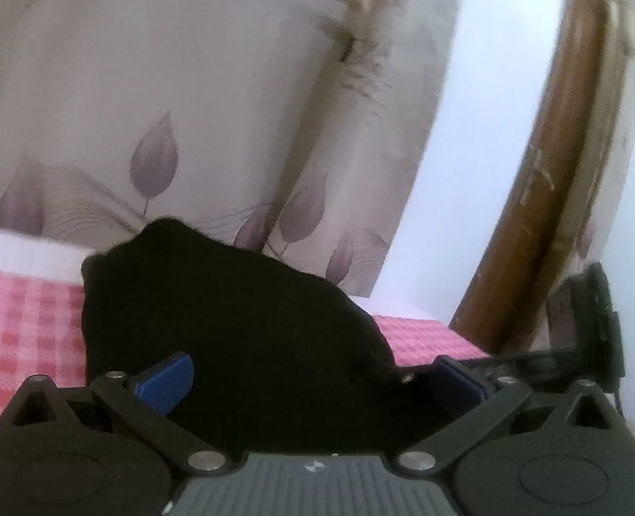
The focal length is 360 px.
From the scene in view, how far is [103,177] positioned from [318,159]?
0.240 m

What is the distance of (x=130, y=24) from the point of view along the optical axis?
256 millimetres

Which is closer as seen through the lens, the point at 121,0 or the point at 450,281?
the point at 121,0

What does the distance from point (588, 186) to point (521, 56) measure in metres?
0.658

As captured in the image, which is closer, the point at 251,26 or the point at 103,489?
the point at 103,489

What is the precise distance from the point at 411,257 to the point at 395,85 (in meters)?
0.337

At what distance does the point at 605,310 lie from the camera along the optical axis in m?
0.184

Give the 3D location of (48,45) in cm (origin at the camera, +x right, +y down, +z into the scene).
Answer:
(-24.7, -20.0, 21.5)

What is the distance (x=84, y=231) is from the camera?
1.030 feet

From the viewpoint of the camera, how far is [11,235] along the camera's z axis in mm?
252

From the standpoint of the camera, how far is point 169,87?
311 millimetres

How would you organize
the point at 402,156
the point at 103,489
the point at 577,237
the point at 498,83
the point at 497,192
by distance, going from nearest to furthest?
the point at 103,489, the point at 402,156, the point at 498,83, the point at 497,192, the point at 577,237

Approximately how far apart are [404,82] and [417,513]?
521mm

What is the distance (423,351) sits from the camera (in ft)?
1.418

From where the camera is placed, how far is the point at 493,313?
41.31 inches

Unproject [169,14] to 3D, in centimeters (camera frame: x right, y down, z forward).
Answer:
(-14.6, -24.4, 27.2)

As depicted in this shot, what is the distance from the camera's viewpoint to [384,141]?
0.487m

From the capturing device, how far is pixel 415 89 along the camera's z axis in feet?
1.577

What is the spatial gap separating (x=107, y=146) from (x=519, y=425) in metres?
0.376

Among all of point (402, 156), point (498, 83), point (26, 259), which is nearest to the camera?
point (26, 259)

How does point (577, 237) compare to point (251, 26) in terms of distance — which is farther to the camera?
point (577, 237)

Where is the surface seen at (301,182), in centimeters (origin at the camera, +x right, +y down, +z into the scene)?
(-1.9, -8.9, 41.5)

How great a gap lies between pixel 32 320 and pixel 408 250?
1.976ft
